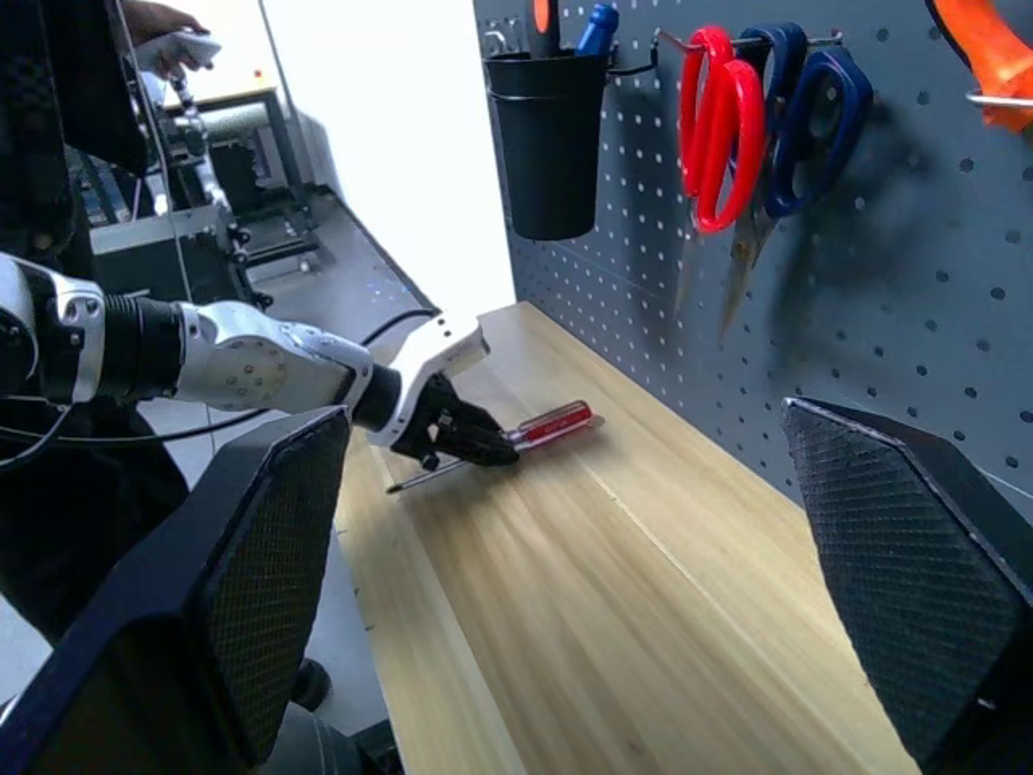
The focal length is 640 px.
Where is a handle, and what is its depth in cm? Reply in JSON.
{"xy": [798, 144], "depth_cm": 30.1}
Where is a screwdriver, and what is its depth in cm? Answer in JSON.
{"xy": [557, 423], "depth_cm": 54.1}
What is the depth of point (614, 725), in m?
0.324
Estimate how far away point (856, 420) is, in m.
0.085
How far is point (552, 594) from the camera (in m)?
0.405
